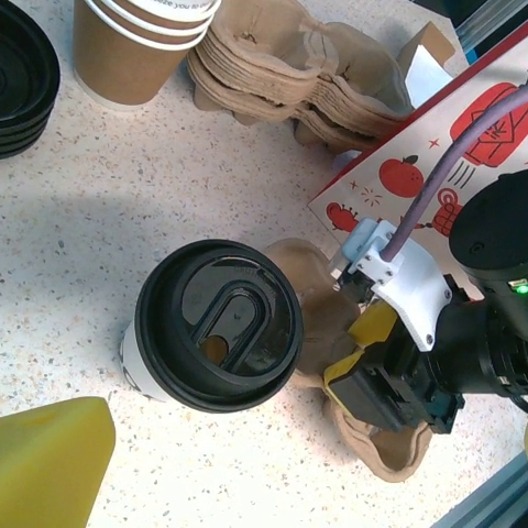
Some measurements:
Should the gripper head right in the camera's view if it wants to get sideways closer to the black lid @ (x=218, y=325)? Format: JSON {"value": "no"}
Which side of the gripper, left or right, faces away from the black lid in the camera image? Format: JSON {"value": "right"}
